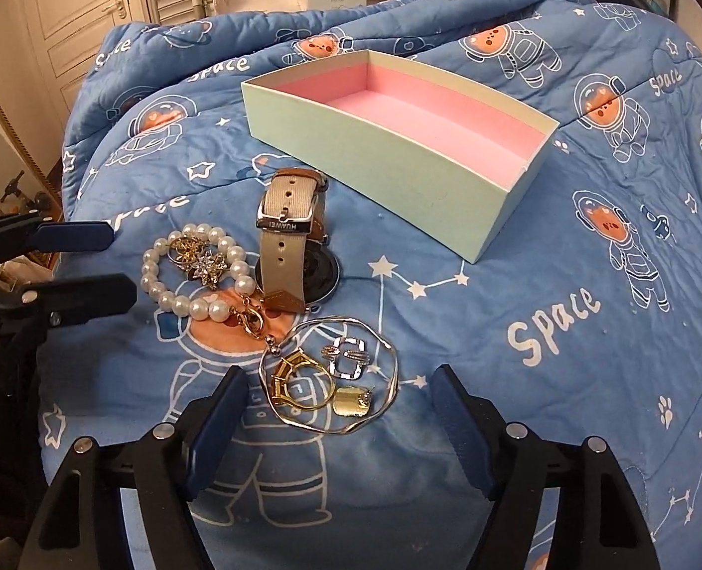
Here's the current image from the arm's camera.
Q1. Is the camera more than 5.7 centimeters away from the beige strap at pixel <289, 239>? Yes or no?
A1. yes

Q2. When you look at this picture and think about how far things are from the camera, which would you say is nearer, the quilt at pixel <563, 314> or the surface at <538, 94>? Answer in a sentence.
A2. The quilt at pixel <563, 314> is nearer the lens.

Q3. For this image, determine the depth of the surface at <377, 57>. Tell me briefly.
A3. Depth: 24.2 centimeters.

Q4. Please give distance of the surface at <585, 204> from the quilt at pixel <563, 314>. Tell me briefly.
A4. Roughly 12.8 centimeters in a straight line.

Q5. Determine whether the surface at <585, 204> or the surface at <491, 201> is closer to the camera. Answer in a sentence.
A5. It's the surface at <491, 201>.

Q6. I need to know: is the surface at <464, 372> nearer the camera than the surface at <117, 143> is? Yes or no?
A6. yes

